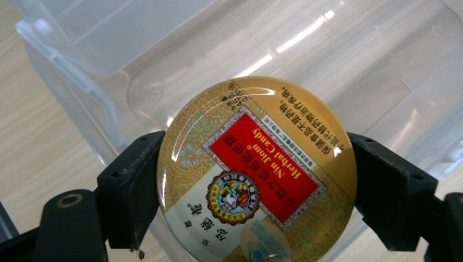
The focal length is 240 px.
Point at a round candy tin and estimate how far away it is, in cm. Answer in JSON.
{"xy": [258, 171], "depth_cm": 7.8}
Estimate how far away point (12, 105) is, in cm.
21.5
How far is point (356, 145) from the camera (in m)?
0.086
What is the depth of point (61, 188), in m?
0.204
